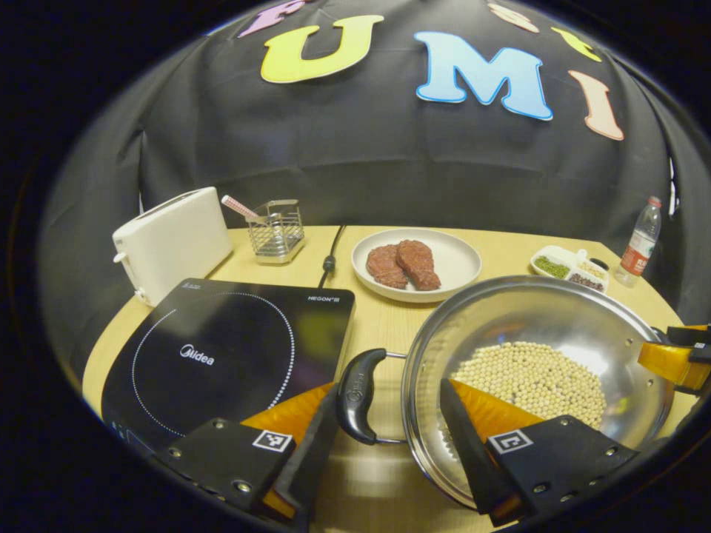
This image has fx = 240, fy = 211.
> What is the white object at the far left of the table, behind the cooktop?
It looks like a white toaster.
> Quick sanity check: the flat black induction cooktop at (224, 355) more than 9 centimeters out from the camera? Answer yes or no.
Yes
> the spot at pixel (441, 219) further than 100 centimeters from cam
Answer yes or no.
No
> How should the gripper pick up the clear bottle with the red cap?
Grip it gently around the middle and keep it upright so that it isn't crushed or tipped over.
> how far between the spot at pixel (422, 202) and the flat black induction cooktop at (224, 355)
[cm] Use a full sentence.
The estimated distance from the flat black induction cooktop at (224, 355) to the spot at pixel (422, 202) is 53.0 centimeters.
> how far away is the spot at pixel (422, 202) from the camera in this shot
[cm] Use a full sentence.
The image puts the spot at pixel (422, 202) at a depth of 53.8 centimeters.
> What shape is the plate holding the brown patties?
Round
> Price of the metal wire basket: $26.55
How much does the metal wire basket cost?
$26.55
